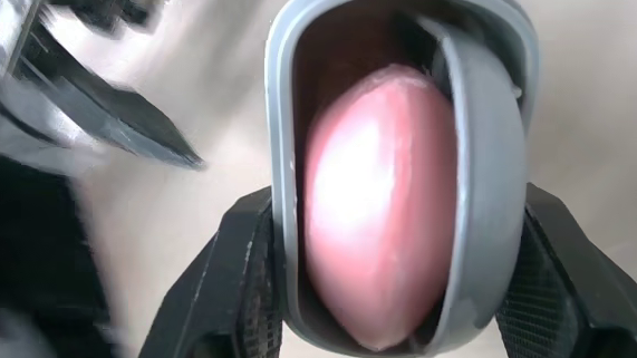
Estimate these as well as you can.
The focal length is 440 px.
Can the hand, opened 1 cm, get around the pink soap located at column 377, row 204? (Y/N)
N
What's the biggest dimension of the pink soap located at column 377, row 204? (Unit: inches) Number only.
1.6
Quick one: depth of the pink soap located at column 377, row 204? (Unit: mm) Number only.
56
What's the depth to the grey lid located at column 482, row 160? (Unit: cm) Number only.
5.5
